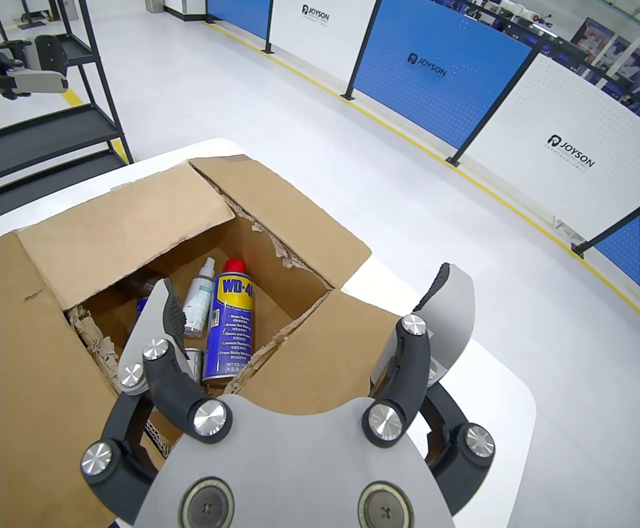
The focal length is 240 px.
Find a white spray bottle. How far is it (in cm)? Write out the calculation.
Pixel: (196, 308)
Edges: (190, 337), (206, 261)
Span in the image = √((206 - 190)² + (337 - 261)²) = 78 px
Real span ≈ 13.1 cm
Distance = focal length · real span / span in the image = 240 · 13.1 / 78 = 40.3 cm
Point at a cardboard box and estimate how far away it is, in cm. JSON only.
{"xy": [318, 341], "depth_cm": 25.3}
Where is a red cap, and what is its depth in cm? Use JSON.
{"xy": [234, 264], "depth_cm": 41.5}
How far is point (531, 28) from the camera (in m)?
1.567
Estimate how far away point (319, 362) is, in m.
0.238
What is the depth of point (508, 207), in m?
2.119
